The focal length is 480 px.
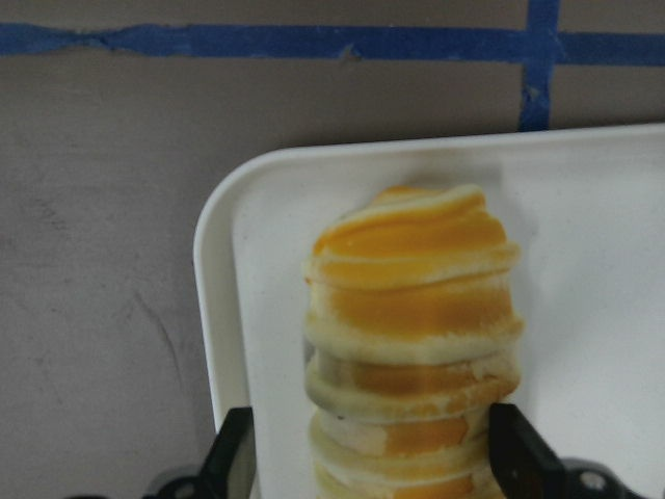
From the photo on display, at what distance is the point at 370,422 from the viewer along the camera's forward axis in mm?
133

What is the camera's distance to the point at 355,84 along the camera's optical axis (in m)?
0.157

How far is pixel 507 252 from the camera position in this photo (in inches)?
5.38

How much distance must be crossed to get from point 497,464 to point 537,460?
0.099ft

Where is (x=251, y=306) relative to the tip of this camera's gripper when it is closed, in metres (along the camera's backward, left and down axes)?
(-0.010, 0.041, -0.038)

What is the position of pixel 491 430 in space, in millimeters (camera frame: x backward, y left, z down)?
(-144, -47, 54)

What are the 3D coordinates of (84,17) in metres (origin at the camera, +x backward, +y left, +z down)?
(-0.152, 0.079, -0.073)

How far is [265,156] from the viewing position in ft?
0.492

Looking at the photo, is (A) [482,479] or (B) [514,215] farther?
(B) [514,215]

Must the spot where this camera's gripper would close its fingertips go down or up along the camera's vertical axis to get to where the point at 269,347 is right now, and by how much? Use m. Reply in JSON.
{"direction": "up", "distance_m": 0.023}

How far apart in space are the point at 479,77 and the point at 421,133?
2.5 centimetres

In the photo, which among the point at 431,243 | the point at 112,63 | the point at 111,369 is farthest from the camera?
the point at 111,369

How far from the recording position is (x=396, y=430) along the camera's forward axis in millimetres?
133

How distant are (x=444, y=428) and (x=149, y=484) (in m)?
0.122

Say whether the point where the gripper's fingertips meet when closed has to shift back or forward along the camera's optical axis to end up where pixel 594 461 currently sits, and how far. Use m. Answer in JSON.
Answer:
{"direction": "forward", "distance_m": 0.022}

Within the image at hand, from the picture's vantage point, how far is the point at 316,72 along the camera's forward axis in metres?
0.156

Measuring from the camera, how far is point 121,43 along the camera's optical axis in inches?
6.05

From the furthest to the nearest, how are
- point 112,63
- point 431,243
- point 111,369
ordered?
point 111,369, point 112,63, point 431,243

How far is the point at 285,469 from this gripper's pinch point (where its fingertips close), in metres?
0.045

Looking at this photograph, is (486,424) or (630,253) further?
(630,253)

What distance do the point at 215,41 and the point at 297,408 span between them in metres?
0.129

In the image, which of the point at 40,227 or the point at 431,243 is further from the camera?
the point at 40,227

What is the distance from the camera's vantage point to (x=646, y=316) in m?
0.171

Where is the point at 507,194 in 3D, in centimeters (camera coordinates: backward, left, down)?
(-16.2, -5.8, -1.8)

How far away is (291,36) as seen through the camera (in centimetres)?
15.4

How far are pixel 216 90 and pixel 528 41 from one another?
0.101 metres

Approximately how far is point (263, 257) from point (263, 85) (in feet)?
0.186
